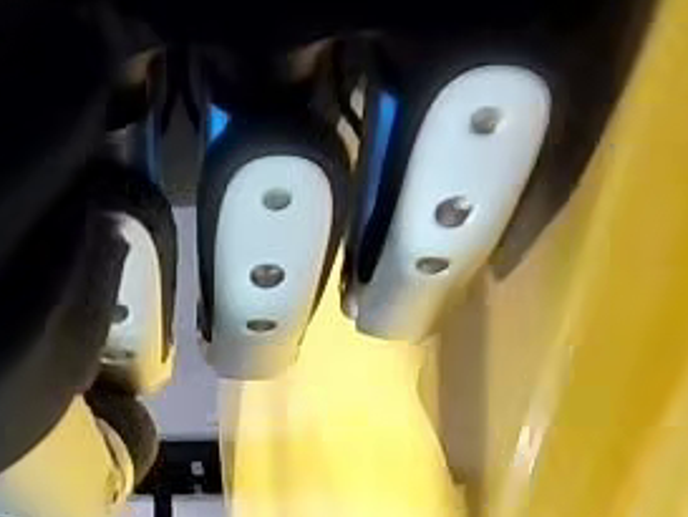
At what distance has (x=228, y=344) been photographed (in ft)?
0.35

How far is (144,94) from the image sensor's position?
0.261 ft

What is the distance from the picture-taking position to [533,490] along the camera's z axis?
0.10 metres

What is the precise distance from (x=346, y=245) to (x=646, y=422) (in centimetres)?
4.3

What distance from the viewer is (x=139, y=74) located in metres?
0.08

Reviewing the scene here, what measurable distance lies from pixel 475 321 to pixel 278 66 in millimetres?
50

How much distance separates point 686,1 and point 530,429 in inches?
1.90

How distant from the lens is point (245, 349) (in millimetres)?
110

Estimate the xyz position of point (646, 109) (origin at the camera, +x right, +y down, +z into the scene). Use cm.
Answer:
(2.8, -1.3, 8.6)

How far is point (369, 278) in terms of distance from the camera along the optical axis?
10.4cm

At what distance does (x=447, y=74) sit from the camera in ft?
0.27

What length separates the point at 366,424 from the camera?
154 millimetres

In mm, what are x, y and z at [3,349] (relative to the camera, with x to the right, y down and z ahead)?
(-32, 8, 68)

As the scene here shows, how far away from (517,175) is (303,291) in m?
0.03

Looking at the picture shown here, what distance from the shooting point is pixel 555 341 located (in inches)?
3.89

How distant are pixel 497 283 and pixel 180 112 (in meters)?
0.05

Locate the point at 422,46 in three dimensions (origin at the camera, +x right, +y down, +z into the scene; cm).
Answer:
(0.7, -1.9, 8.1)
